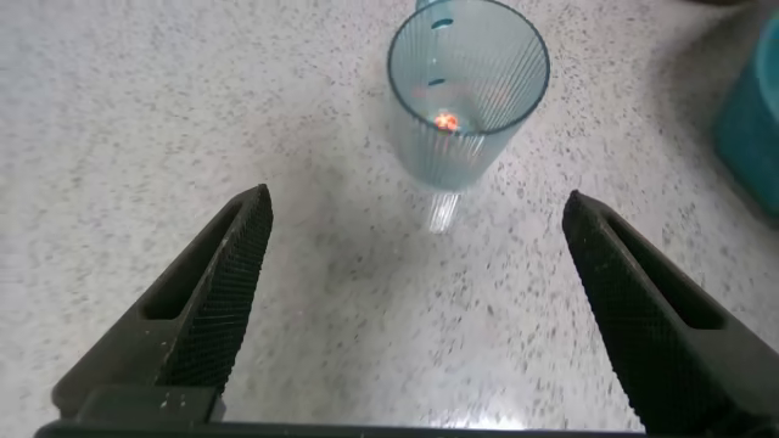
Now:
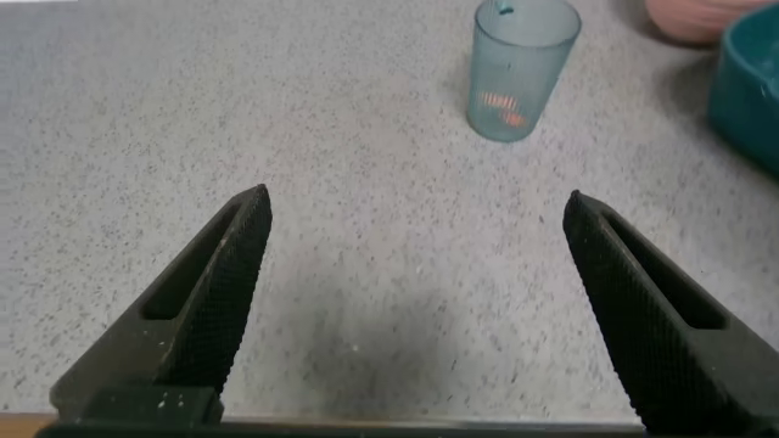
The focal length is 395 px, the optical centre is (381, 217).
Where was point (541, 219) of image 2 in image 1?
[490, 311]
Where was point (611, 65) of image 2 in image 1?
[597, 41]
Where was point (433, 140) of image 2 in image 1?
[358, 193]
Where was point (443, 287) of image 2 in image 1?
[373, 418]
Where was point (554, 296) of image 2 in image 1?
[501, 420]
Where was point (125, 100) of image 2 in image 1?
out of view
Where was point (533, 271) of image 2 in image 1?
[478, 388]
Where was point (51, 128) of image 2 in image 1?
out of view
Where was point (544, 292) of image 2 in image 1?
[490, 415]
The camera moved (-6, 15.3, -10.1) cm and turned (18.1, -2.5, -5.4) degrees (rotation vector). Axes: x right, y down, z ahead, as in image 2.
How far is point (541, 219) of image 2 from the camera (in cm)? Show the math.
Match in image 1: (490, 311)
Lens distortion: small
Corrected for the turn = (490, 311) rotated by (-18.1, 2.5, 5.4) degrees = (509, 475)
Shift in y = 475 - 219 = 256 px
Pixels from centre = 475 - 217 = 258 px
Depth = (focal length * move down - pixels from centre * move ahead) / shift = (395 * 15.3 - 258 * (-10.1)) / 256 = (6043.5 - (-2605.8)) / 256 = 8649.3 / 256 = 33.8 cm
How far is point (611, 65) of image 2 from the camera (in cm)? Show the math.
Match in image 1: (597, 41)
Lens distortion: small
Corrected for the turn = (597, 41) rotated by (-18.1, 2.5, 5.4) degrees = (612, 194)
Shift in y = 194 - 65 = 129 px
Pixels from centre = 194 - 217 = -23 px
Depth = (focal length * move down - pixels from centre * move ahead) / shift = (395 * 15.3 - (-23) * (-10.1)) / 129 = (6043.5 - 232.3) / 129 = 5811.2 / 129 = 45.0 cm
